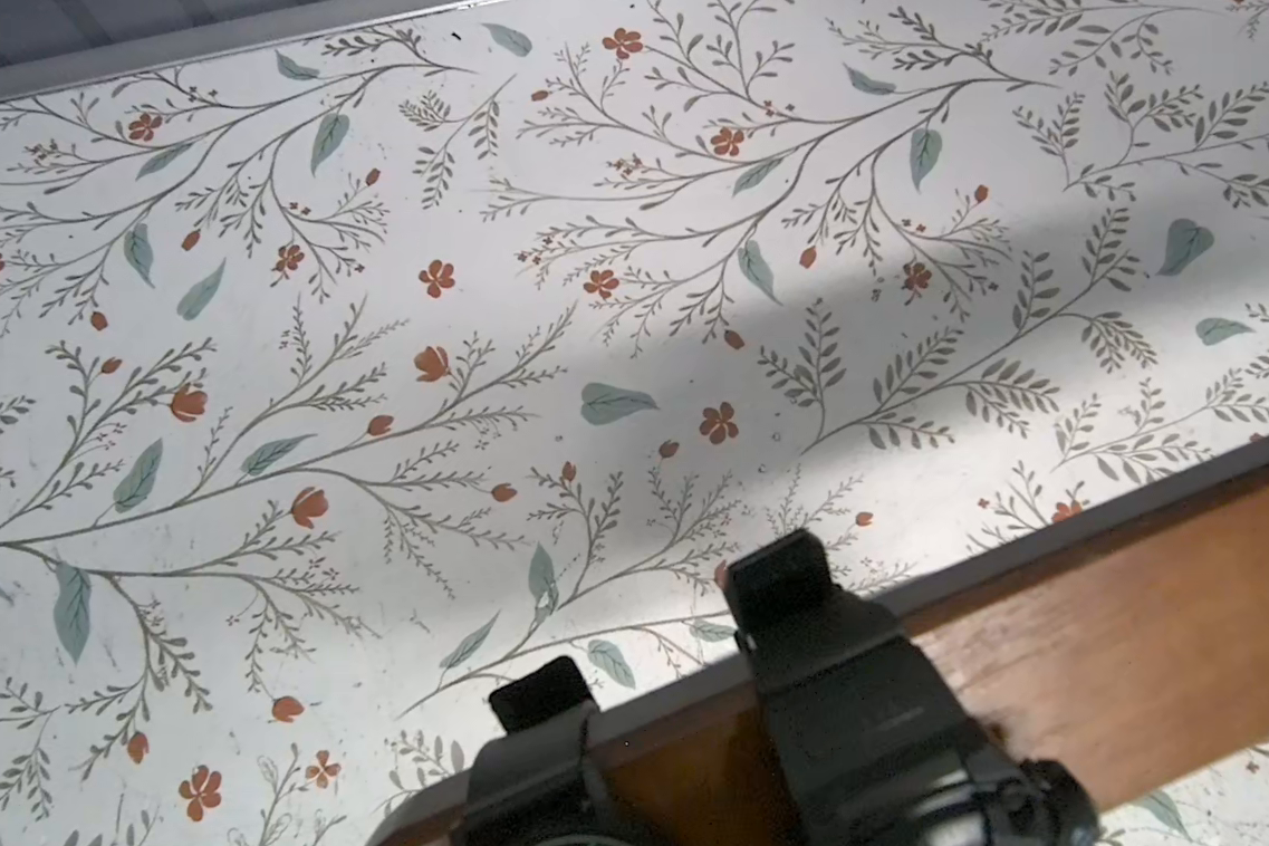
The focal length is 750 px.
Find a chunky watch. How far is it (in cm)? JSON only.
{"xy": [914, 796], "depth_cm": 10.9}
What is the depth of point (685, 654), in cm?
28.2
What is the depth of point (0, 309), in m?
0.34
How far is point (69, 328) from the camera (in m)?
0.33
